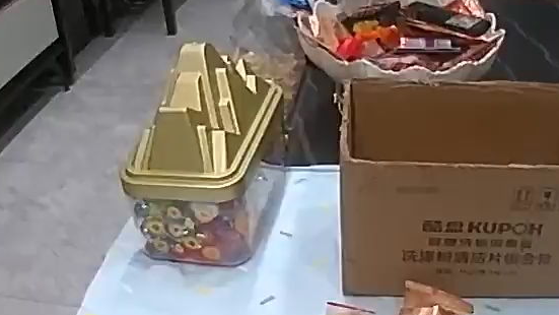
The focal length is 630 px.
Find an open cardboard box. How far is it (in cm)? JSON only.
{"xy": [477, 213], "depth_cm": 50.3}
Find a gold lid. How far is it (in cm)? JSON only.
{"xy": [206, 163], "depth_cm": 56.3}
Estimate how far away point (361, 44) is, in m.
0.793
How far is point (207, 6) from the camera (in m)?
2.553
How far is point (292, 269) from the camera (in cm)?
60.8
